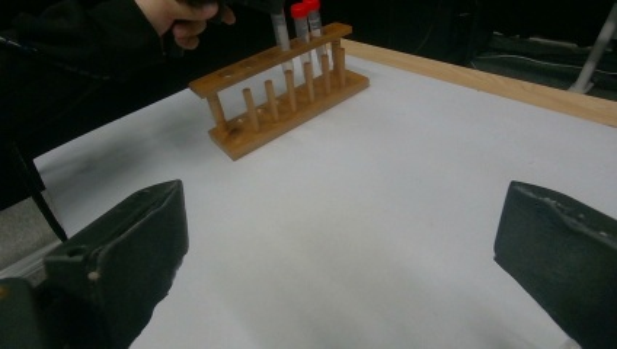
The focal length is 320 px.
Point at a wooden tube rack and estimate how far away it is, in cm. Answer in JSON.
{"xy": [240, 134], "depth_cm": 40.5}
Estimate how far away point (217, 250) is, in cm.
29.4
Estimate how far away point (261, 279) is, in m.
0.27
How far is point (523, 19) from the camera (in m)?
1.82
